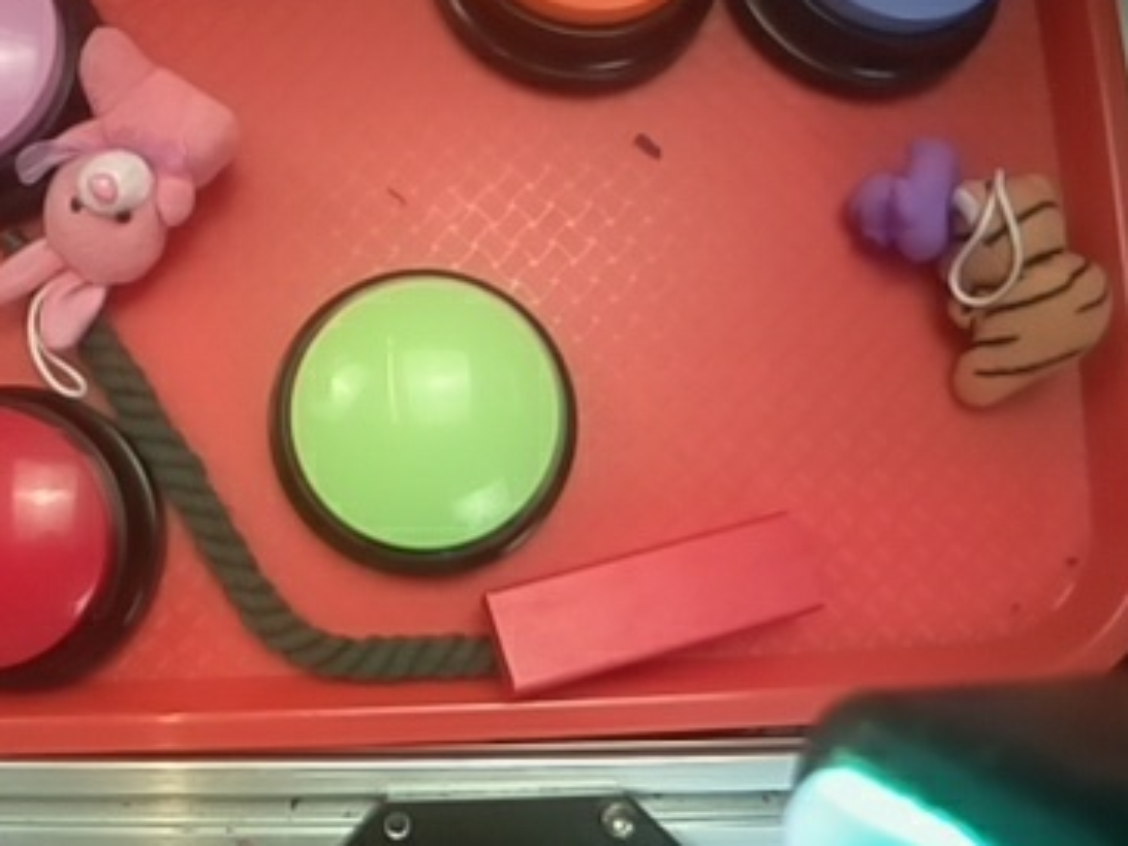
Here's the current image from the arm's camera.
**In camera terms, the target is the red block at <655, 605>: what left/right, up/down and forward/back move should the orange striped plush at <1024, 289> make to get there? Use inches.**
4.1 inches left, then 3.5 inches down, then 0.3 inches forward

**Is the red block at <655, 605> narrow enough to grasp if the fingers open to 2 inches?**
yes

